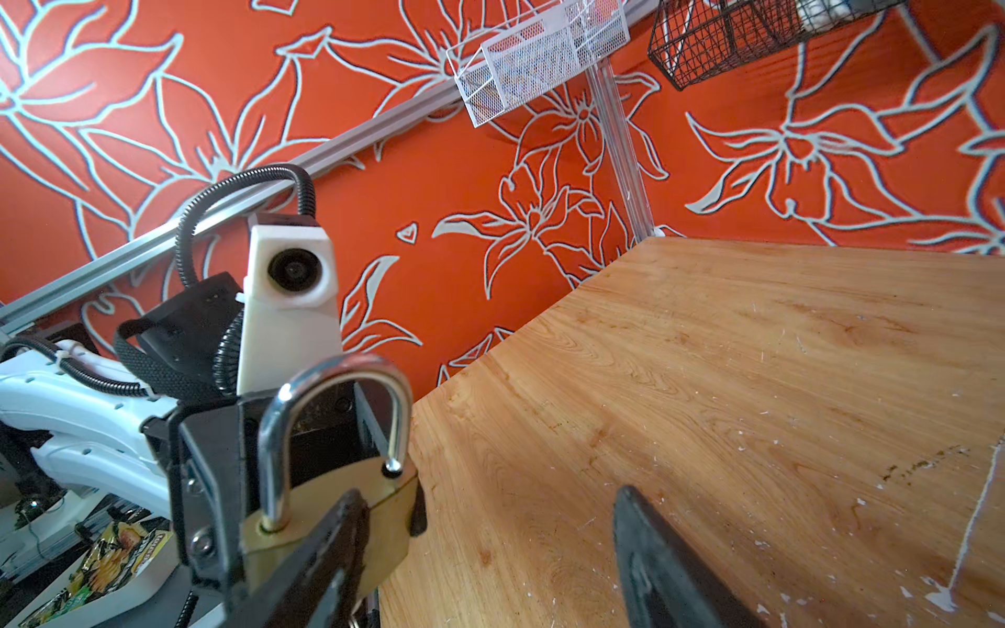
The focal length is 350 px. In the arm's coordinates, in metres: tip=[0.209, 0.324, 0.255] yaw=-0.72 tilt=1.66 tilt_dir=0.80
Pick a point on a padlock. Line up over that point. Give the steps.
Padlock: at (390, 529)
Where the gripper would land: below the image
Gap right in the image ≈ -0.037 m
Gap up in the image ≈ 0.012 m
Image right, in the arm's axes = (cos(yaw), sin(yaw)) = (cos(-0.72), sin(-0.72)) = (0.752, -0.659)
Image up, in the arm's axes = (-sin(yaw), cos(yaw)) = (0.659, 0.752)
Move = gap right × image right + gap up × image up = -0.037 × (0.752, -0.659) + 0.012 × (0.659, 0.752) = (-0.020, 0.033) m
Target = tip + move = (0.209, 0.324) + (-0.020, 0.033) = (0.189, 0.357) m
Length of the move = √((-0.020)² + 0.033²) = 0.039 m
Lined up before moving (within 0.02 m)? 0.039 ≥ 0.02, so no
